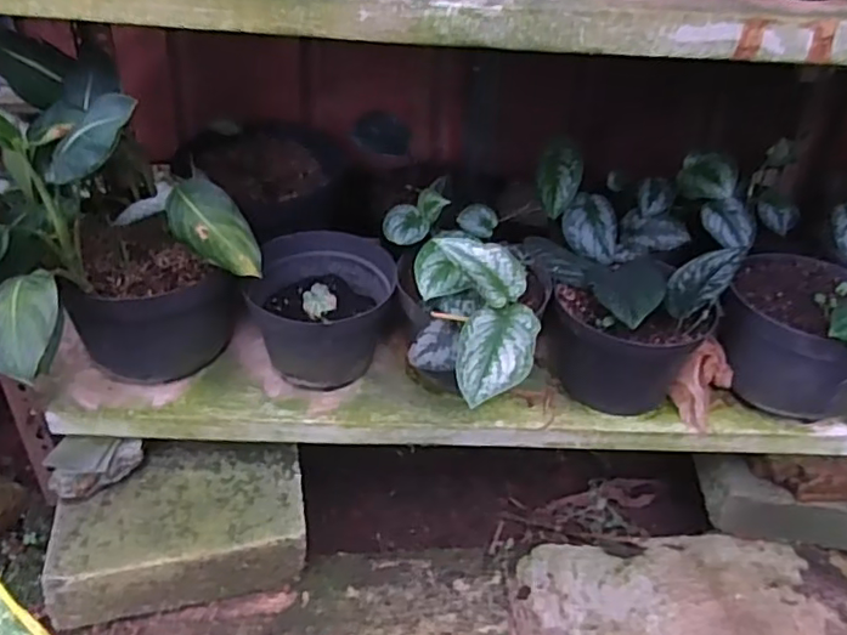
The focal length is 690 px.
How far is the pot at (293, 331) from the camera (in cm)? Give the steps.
Edge pixels: (320, 230), (320, 391)
Physical size ≈ 18.4 cm
Apparent size = 391 − 230 = 161 px
Distance = focal length × physical size / apparent size = 690 × 18.4 / 161 = 78.9 cm
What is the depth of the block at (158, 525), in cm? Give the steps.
Edge pixels: (46, 551), (304, 500)
Physical size ≈ 29.5 cm
Apparent size = √((304 − 46)² + (551 − 500)²) = 263 px
Distance = focal length × physical size / apparent size = 690 × 29.5 / 263 = 77.4 cm
